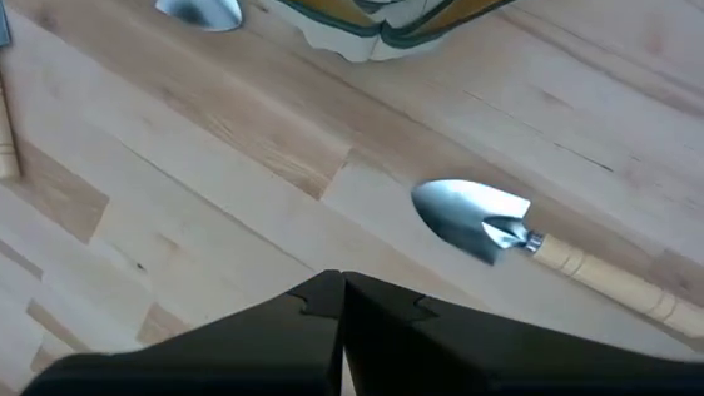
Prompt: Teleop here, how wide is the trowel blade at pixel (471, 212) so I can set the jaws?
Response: 4.3 centimeters

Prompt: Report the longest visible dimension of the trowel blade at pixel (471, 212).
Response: 7.4 centimeters

